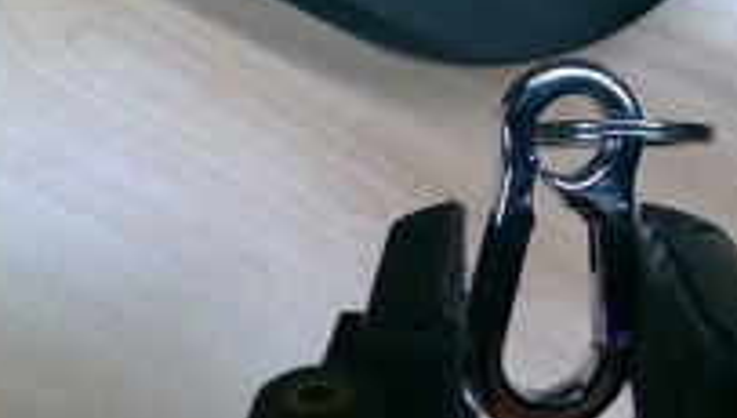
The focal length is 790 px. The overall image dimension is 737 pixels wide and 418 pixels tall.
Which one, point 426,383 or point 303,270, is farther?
point 303,270

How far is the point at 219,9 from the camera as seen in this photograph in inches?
9.30

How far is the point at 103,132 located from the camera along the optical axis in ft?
0.800

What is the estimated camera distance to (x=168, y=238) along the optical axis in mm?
246

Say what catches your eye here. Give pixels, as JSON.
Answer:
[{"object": "silver carabiner clip", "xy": [510, 198]}, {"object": "thin key ring", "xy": [626, 132]}]

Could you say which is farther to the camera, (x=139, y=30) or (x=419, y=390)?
(x=139, y=30)

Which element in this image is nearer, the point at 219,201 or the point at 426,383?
the point at 426,383

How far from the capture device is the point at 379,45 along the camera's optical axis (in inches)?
9.16

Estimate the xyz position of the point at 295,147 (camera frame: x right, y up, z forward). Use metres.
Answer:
(-0.020, 0.018, 0.240)

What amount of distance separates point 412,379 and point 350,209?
167 millimetres

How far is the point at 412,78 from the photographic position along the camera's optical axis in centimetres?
23.4

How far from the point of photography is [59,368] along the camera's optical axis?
254 mm

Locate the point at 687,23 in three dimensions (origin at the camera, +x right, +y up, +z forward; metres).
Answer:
(0.095, 0.055, 0.225)

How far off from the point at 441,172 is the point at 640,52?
6.9cm

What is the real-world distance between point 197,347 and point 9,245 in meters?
0.062

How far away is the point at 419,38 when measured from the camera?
0.759 ft

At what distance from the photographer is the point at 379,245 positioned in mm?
241

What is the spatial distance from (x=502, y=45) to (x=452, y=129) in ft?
0.093
